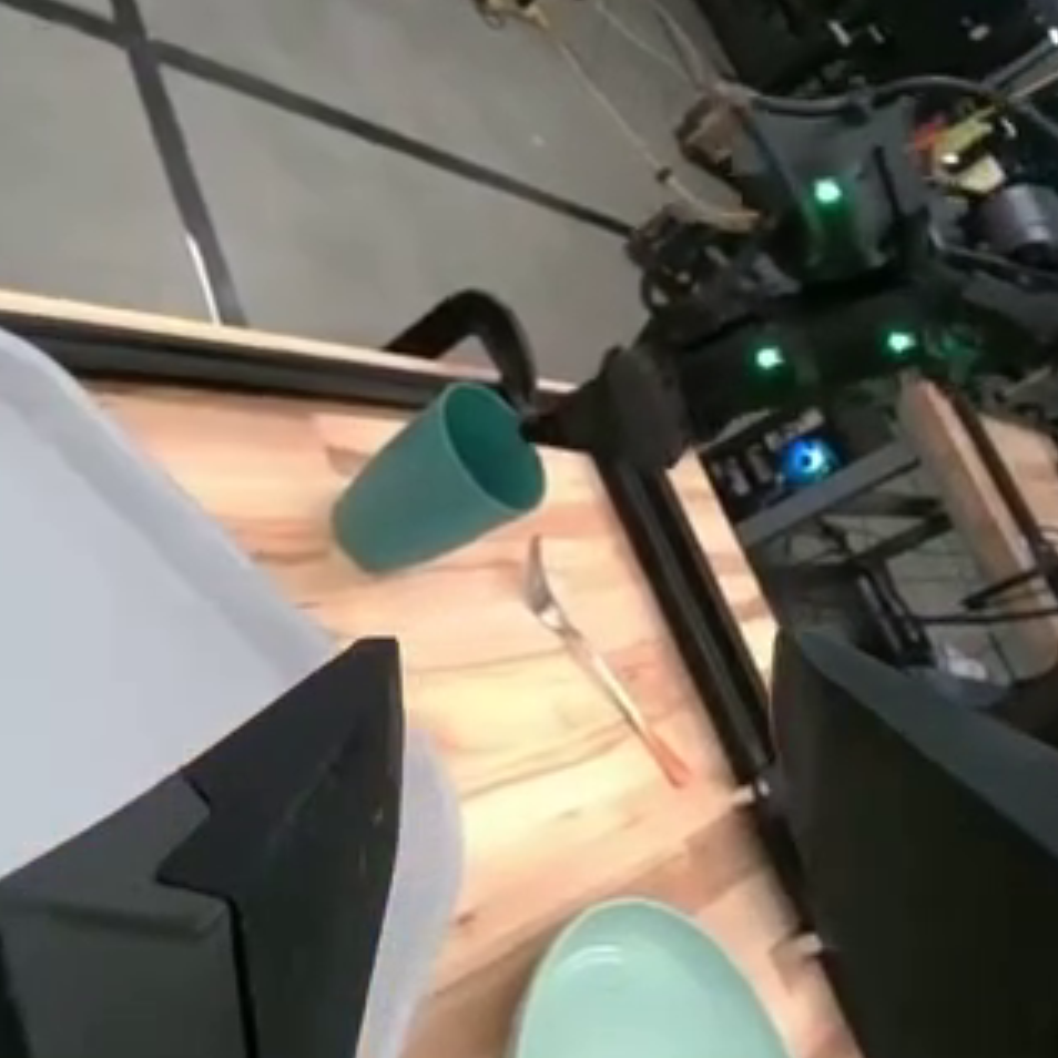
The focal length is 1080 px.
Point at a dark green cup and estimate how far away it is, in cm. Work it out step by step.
Location: (450, 480)
Edges: (360, 568), (518, 421)
Apparent span = √((518 - 360)² + (568 - 421)²) = 216 px
Actual span ≈ 11.9 cm
Depth = focal length × actual span / apparent span = 1080 × 11.9 / 216 = 59.5 cm
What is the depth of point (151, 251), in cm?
195.8
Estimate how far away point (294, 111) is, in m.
2.63
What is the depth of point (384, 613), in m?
0.60
